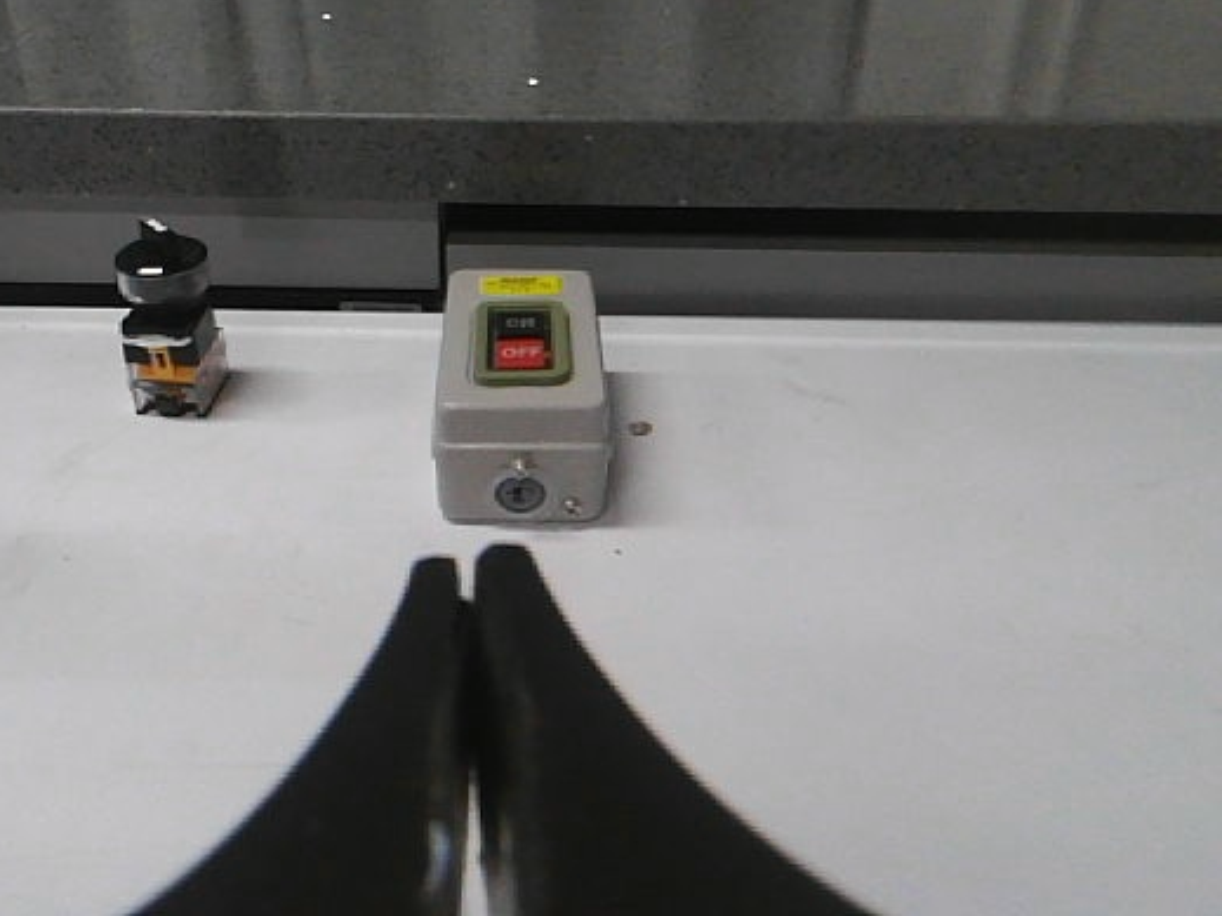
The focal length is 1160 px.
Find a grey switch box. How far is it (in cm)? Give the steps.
Pixel: (523, 399)
Edges: (436, 395), (606, 395)
Size in the image = 606 - 436 = 170 px
True size: about 5.5 cm
Distance = focal length * true size / size in the image = 1160 * 5.5 / 170 = 37.5 cm
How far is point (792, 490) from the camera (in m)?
0.410
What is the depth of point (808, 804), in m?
0.296
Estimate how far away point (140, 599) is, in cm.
36.5
